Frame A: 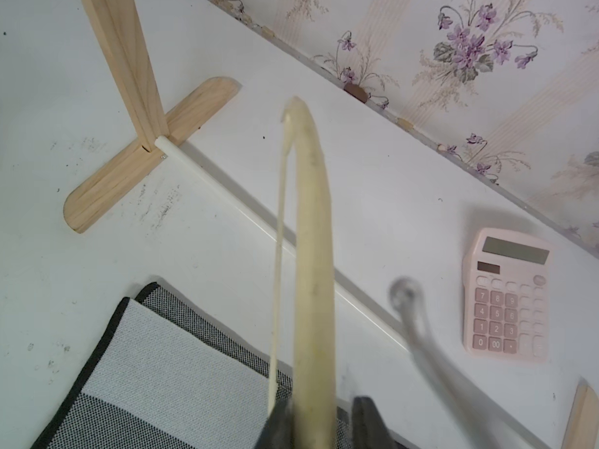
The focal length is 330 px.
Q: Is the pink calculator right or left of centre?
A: right
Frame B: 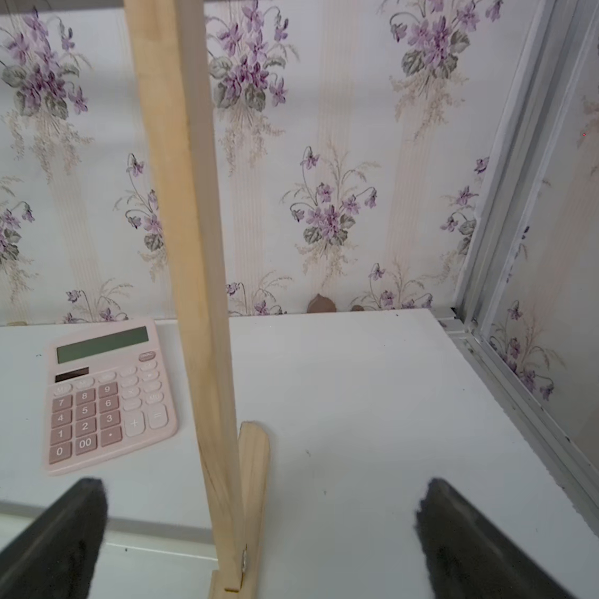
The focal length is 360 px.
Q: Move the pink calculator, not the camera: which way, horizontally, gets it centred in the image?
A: right
